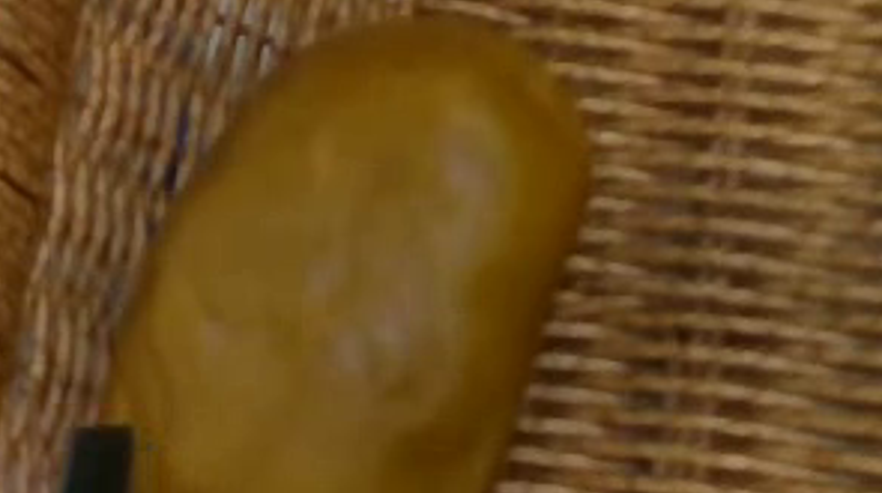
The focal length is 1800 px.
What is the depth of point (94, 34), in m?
0.280
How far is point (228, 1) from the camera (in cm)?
29.8
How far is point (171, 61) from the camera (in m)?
0.291
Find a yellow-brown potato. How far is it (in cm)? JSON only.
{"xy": [330, 330], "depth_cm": 24.3}
